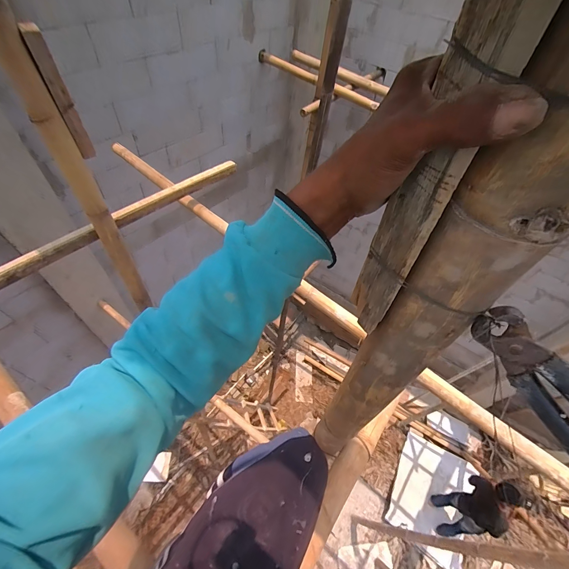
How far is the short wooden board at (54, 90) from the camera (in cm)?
74.8
